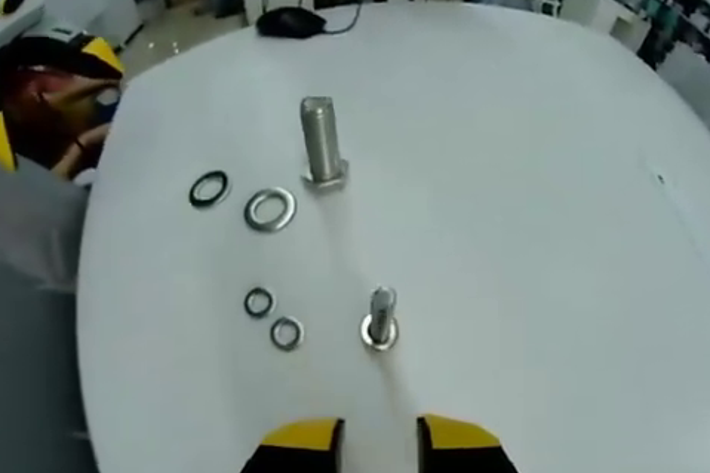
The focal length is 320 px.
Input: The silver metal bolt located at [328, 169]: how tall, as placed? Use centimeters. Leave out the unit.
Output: 6.7
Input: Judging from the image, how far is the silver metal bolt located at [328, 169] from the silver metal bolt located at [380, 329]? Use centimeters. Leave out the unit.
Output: 10.7
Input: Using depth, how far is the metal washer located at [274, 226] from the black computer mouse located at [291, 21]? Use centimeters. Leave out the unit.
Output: 33.3
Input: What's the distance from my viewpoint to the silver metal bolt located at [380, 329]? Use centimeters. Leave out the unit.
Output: 14.8
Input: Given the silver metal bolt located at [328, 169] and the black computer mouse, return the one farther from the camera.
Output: black computer mouse
